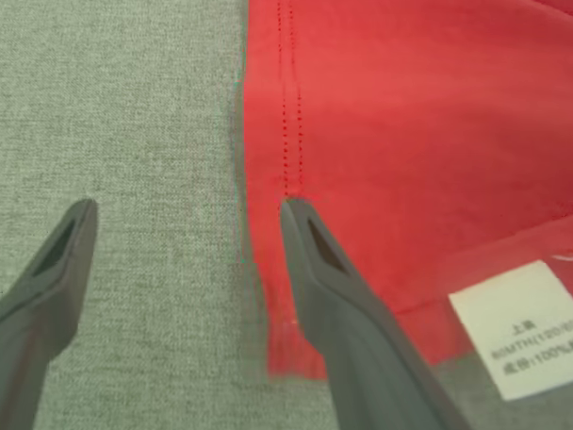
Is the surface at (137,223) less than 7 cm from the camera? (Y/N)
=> N
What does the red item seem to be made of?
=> It seems to be made of thin woven fabric.
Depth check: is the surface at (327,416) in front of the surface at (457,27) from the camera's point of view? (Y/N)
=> Y
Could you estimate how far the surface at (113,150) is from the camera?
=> The surface at (113,150) is at a depth of 15.5 cm.
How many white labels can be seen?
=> One
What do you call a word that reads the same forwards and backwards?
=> A palindrome
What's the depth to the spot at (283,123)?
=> Measured from the camera, the spot at (283,123) is 16.3 cm away.
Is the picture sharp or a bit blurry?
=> A bit blurry
